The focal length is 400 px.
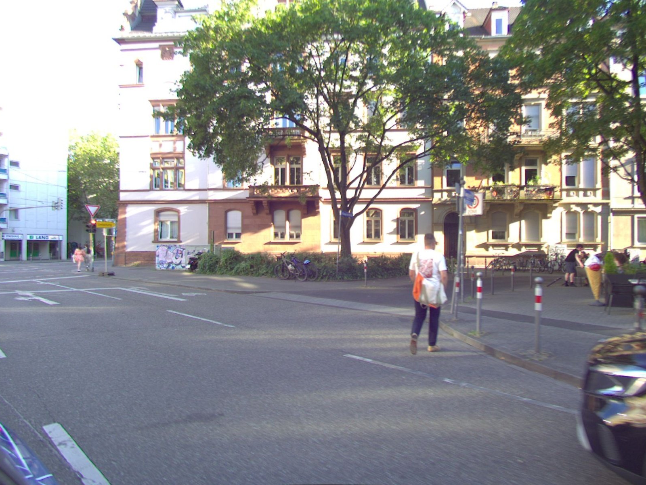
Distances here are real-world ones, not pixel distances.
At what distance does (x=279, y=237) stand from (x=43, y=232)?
129 ft

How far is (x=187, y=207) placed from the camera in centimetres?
3042

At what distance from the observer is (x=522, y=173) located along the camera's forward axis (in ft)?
90.9

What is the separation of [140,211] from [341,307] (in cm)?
2453

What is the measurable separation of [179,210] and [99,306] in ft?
67.9

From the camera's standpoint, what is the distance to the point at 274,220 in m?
29.7

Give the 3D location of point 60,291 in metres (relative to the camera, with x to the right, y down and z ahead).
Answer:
(-9.30, 1.69, 14.45)

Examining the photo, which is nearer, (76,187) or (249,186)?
(249,186)

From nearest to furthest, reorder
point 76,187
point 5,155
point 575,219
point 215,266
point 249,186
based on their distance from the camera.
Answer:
point 215,266
point 249,186
point 575,219
point 5,155
point 76,187

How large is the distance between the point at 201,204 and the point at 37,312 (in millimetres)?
21285

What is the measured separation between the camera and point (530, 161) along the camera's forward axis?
30278 mm

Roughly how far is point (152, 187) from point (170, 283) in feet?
49.9

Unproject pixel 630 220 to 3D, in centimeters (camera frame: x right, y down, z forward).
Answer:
(2080, -149, 2689)

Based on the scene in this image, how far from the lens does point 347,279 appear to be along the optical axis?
17.2m

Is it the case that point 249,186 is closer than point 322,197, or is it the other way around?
point 249,186

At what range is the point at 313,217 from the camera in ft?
95.7

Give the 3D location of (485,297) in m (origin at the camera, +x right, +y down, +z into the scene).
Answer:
(2.83, 0.93, 6.95)

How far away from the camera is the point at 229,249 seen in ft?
85.3

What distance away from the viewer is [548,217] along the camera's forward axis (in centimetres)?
2744

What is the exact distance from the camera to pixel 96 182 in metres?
57.7

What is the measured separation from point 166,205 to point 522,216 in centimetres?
2585

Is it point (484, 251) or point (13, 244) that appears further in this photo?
point (13, 244)

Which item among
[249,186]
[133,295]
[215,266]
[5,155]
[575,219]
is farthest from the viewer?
[5,155]
